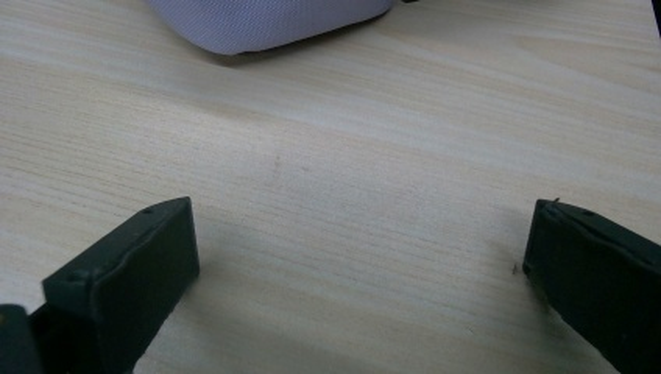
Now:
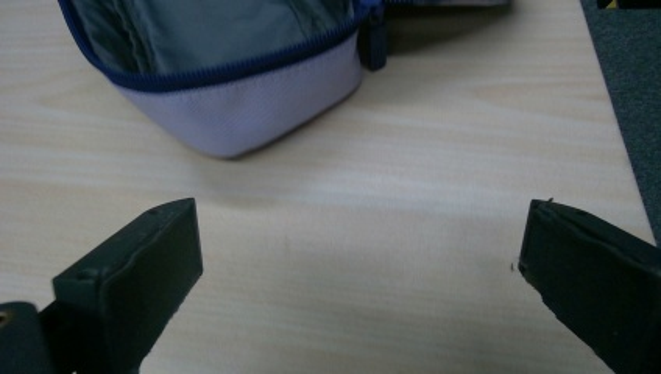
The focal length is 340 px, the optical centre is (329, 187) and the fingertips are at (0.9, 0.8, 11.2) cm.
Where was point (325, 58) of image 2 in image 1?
out of view
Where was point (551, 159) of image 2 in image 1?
[596, 123]
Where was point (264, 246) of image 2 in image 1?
[249, 163]
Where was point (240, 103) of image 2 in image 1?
out of view
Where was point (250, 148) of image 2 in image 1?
[249, 51]
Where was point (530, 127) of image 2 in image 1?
[576, 86]
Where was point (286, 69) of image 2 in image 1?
out of view
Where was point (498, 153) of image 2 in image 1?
[536, 107]
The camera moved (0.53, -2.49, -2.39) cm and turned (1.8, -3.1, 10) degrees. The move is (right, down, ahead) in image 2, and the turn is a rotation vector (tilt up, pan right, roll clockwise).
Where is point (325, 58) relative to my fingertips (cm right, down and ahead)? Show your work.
In image 1: out of view, so can't triangulate
Depth: about 14.1 cm
Right of the camera = (x - centre x) * depth / focal length = (325 - 329) * 14.1 / 340 = -0.2 cm
Down from the camera = (y - centre y) * depth / focal length = (58 - 187) * 14.1 / 340 = -5.3 cm
Offset = (right, down, depth) - fingertips = (-0.2, -5.3, 14.1) - (0.9, 0.8, 11.2) = (-1.1, -6.1, 2.9) cm
Is that point where the fingertips would close? no
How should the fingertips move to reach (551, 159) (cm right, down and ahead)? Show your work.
In image 1: (596, 123)
Lens distortion: small
With the camera's turn undone = (596, 123) rotated by (-1.8, 3.1, -10) degrees = (610, 83)
Disparity in y = 83 - 159 = -76 px
Pixels from centre = 83 - 187 = -104 px
Depth = (focal length * move down - pixels from centre * move ahead) / disparity = (340 * (-2.49) - (-104) * (-2.39)) / (-76) = (-846.6 - 248.56) / (-76) = -1095.16 / (-76) = 14.4 cm
Right of the camera = (x - centre x) * depth / focal length = (551 - 329) * 14.4 / 340 = 9.4 cm
Down from the camera = (y - centre y) * depth / focal length = (159 - 187) * 14.4 / 340 = -1.2 cm
Offset = (right, down, depth) - fingertips = (9.4, -1.2, 14.4) - (0.9, 0.8, 11.2) = (8.5, -2.0, 3.2) cm
Is that point where the fingertips would close? no
